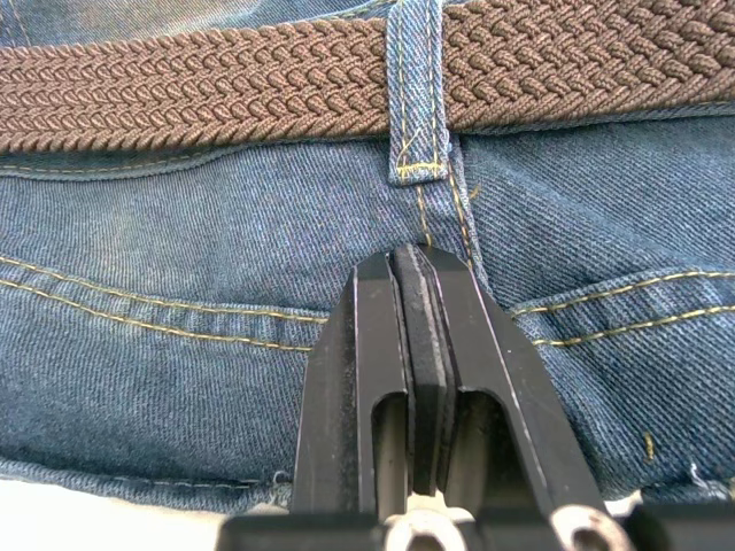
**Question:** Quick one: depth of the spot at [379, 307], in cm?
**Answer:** 6.9 cm.

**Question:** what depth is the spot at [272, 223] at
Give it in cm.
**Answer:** 10.6 cm.

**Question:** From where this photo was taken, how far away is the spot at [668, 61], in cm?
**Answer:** 8.7 cm.

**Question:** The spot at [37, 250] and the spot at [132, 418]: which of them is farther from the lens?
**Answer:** The spot at [37, 250].

